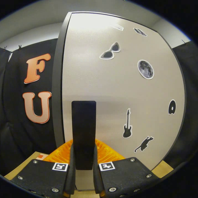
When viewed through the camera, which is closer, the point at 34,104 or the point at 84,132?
the point at 84,132

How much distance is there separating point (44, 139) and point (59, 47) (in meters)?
0.777

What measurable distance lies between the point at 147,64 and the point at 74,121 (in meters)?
0.185

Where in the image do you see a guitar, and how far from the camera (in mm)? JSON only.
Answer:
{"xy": [127, 125], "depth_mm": 151}

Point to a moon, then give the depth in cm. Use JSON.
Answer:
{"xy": [146, 69], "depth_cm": 15.7}

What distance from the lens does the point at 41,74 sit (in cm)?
60.6

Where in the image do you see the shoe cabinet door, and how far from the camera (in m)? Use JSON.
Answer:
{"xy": [113, 91], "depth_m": 0.147}

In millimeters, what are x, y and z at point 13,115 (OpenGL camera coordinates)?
(-787, -170, -540)

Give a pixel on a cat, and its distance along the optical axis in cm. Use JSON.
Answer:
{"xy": [144, 144], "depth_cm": 15.9}

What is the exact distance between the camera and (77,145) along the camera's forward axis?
0.101 m

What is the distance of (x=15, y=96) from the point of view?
559mm

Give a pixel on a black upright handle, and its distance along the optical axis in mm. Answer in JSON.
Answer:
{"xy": [83, 123], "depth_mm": 104}

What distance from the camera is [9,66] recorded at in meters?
0.550

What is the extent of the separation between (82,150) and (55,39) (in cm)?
106.2

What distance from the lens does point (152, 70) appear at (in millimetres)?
159

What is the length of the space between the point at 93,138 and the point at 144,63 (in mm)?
182

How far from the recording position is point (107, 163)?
6.3 centimetres

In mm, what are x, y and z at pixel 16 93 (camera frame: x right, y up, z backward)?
(-740, 66, -561)

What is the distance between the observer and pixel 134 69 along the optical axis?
0.502 feet

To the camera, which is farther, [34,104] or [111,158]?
[34,104]

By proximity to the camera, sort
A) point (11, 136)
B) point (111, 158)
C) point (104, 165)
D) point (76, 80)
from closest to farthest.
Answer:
point (104, 165) → point (111, 158) → point (76, 80) → point (11, 136)

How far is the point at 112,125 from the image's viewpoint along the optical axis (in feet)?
0.483
